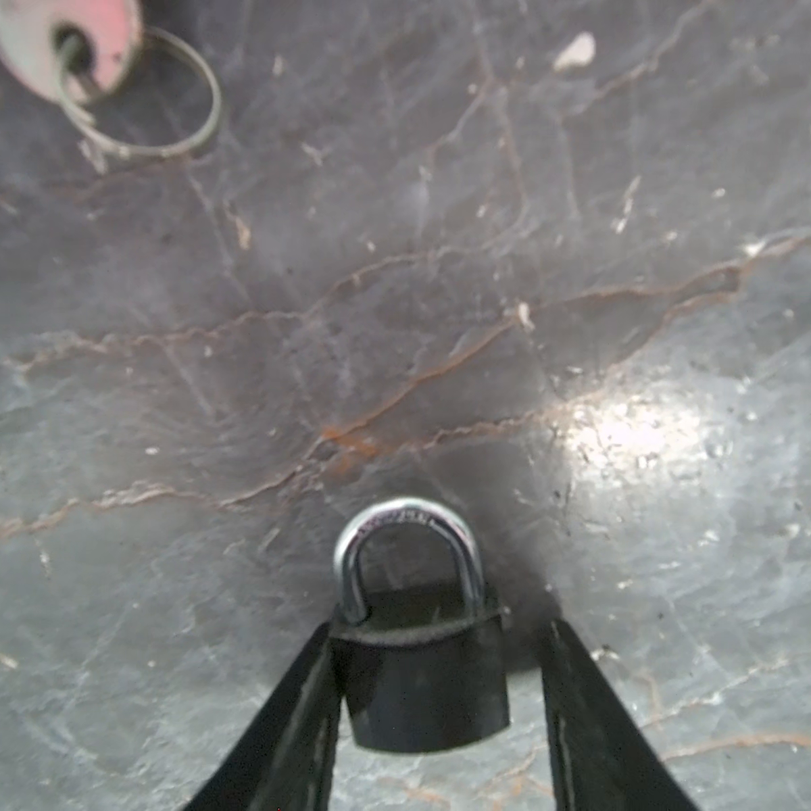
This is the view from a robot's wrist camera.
Operator: Reading the picture upward from its lower edge, which comes last, the steel shackle @ (405, 555) or the black padlock @ (419, 681)?
Robot: the steel shackle
Operator: To push the steel shackle @ (405, 555) toward the pink-headed key @ (55, 34), which side of the steel shackle @ (405, 555) does my hand go on, left or right, from the camera's view?
Robot: right
Operator: If the image is read out row by row starting from the top, is the black padlock @ (419, 681) reached before the steel shackle @ (405, 555)?
Robot: no
